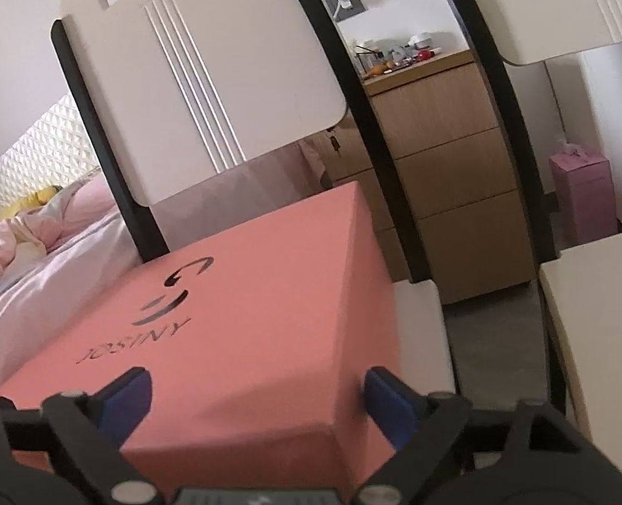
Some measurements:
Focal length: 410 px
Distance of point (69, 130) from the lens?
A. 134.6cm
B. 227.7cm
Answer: A. 134.6cm
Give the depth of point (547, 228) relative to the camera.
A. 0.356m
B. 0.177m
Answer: A. 0.356m
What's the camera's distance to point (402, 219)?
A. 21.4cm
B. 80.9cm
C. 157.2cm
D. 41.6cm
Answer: D. 41.6cm
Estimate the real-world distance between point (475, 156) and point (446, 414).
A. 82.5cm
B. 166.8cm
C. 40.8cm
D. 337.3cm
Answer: A. 82.5cm
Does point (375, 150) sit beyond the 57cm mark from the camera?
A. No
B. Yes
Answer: A. No
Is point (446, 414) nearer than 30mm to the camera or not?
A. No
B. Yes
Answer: A. No
